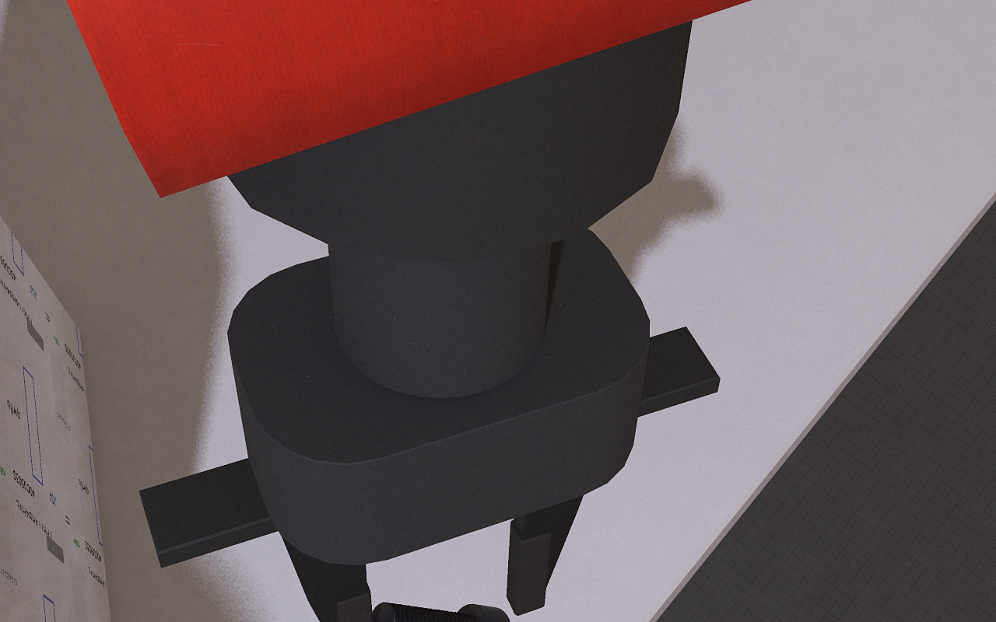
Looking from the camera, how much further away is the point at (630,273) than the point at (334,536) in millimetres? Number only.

286

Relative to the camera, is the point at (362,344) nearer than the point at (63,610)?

Yes

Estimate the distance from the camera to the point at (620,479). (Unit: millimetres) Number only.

535

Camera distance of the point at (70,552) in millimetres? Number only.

479

